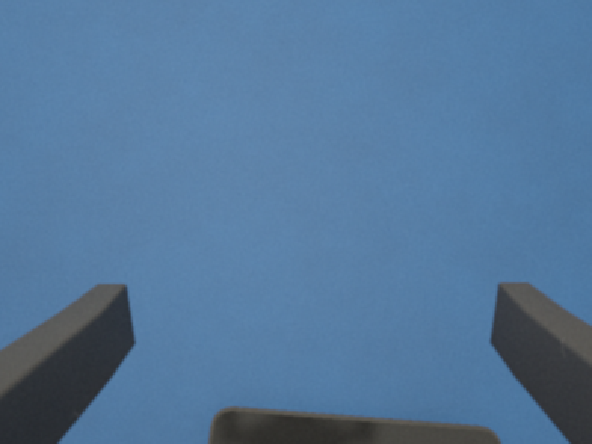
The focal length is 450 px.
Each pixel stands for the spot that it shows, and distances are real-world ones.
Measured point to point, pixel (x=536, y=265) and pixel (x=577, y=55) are 16.0 cm apart.
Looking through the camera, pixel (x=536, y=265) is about 25.7 cm away.
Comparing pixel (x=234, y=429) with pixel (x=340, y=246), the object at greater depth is pixel (x=340, y=246).
